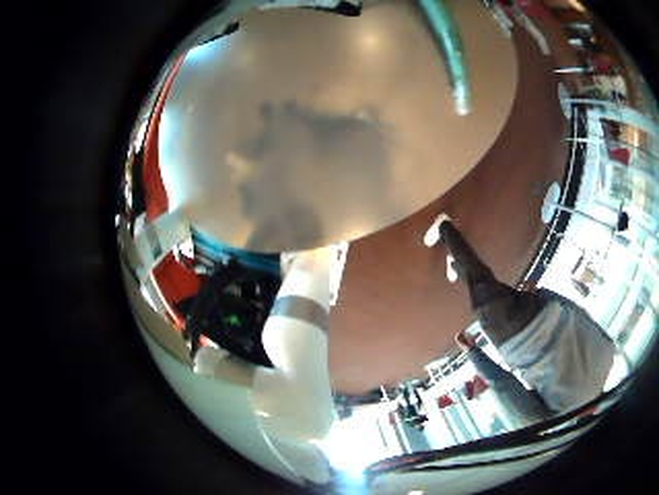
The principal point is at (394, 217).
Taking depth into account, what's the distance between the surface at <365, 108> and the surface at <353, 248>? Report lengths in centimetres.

Approximately 67.7 cm

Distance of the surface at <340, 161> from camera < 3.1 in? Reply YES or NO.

NO

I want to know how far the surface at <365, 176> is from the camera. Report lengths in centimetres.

Approximately 20.3 cm

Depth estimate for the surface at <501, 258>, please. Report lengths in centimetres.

Approximately 129.3 cm

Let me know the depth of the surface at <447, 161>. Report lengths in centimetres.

Approximately 22.2 cm

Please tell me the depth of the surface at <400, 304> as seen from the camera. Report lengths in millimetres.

Approximately 990 mm

